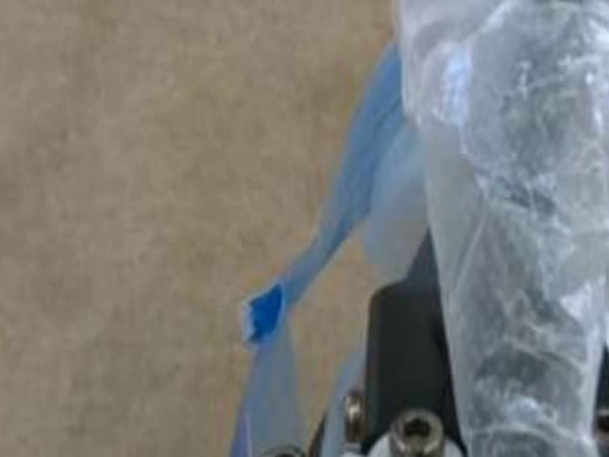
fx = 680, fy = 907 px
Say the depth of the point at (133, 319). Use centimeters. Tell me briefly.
Its depth is about 49.1 cm.
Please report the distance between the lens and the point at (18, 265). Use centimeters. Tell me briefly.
51.1 cm or so.
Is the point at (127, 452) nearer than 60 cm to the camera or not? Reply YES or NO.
YES
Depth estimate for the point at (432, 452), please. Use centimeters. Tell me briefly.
Looks like 9.4 cm.
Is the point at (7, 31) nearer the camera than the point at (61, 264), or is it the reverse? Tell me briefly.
That's the point at (61, 264).
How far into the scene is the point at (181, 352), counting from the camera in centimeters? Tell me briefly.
It's roughly 48.0 cm from the lens.
